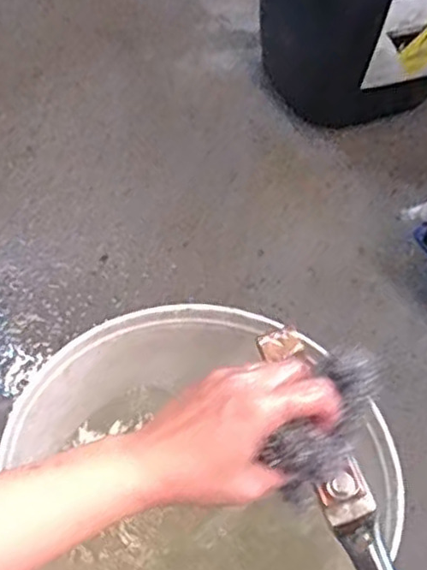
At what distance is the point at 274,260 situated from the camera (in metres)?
1.114

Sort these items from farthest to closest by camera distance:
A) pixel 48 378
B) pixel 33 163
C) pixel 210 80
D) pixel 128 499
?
pixel 210 80 > pixel 33 163 > pixel 48 378 > pixel 128 499

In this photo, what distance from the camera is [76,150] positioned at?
1226 millimetres

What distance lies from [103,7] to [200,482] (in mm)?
1418

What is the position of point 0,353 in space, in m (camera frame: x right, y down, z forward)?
(-0.306, 0.099, 0.944)

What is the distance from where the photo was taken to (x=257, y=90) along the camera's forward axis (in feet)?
4.643

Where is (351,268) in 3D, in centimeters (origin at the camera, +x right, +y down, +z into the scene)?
(22.4, -2.2, 111.8)

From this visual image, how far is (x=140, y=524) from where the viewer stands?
585mm

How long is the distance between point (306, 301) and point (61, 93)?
65.9 cm

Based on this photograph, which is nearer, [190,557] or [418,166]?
[190,557]

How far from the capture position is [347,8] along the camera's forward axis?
1212 mm

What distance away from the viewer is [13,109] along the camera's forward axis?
51.01 inches

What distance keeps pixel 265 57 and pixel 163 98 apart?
252 mm

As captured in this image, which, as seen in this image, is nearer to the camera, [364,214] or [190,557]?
[190,557]

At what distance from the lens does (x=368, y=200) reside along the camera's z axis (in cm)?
123.0

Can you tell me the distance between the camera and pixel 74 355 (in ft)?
1.801

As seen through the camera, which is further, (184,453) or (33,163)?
(33,163)

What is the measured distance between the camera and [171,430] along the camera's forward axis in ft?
1.255

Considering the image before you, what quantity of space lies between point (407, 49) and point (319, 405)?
101.6 centimetres

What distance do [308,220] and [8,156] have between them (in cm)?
53.1

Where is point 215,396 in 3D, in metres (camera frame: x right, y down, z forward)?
(0.001, 0.066, 0.387)

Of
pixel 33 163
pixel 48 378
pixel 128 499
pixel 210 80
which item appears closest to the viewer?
pixel 128 499

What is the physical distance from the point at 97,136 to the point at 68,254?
28.0 cm
